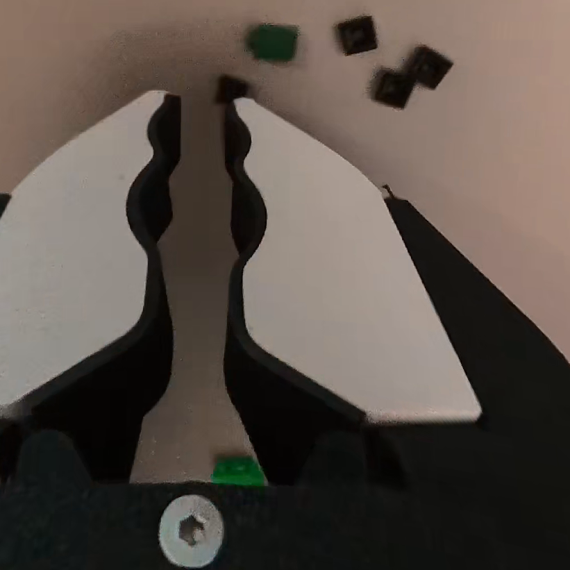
Q: I want to know how far the spot at (566, 210) is from the spot at (396, 428).
[A] 40 cm [B] 21 cm [C] 10 cm
A: C
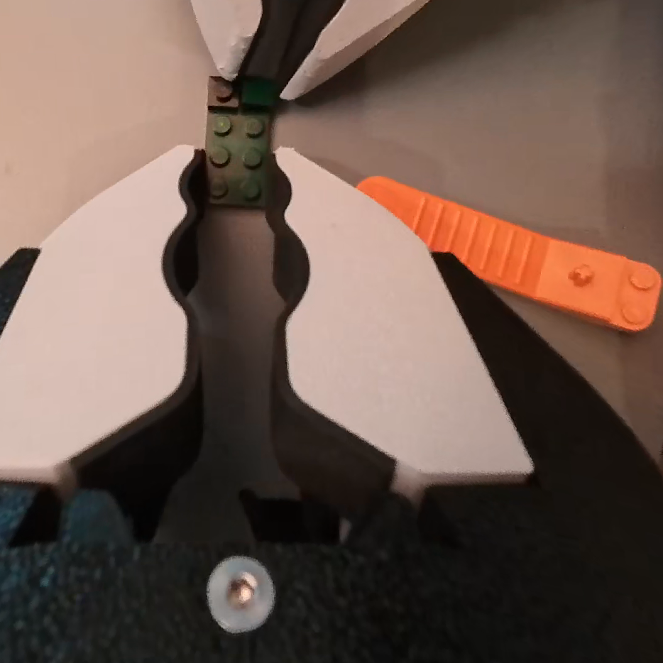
Q: I want to know how far the spot at (548, 74) is from the spot at (236, 49).
[A] 9 cm [B] 16 cm
A: A
